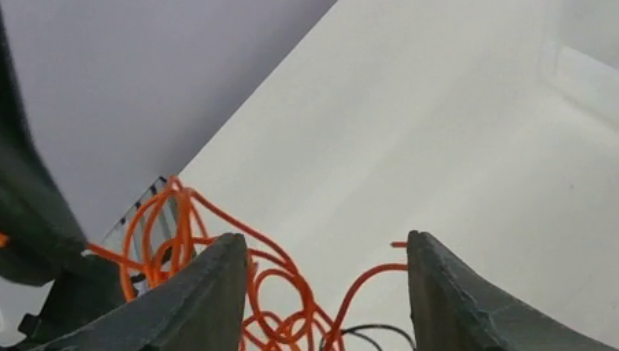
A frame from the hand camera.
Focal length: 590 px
**Question:** Quick sanity check: the surface at column 297, row 139 more than 100 centimetres out from the camera?
(a) Yes
(b) No
**Answer:** b

**Question:** depth of the surface at column 478, row 45 relative to the surface at column 569, row 255, how much more
(a) 15.7 centimetres
(b) 29.1 centimetres
**Answer:** a

**Question:** How far from the camera would you say the surface at column 211, row 87 is?
(a) 52.4 centimetres
(b) 109.4 centimetres
(c) 36.2 centimetres
(d) 75.7 centimetres
**Answer:** d

**Question:** What's the camera's distance to the surface at column 412, row 346?
(a) 80.7 centimetres
(b) 37.5 centimetres
**Answer:** b

**Question:** How far is the surface at column 7, row 96 to the surface at column 211, row 87?
(a) 291.2 centimetres
(b) 135.5 centimetres
(c) 63.1 centimetres
**Answer:** c

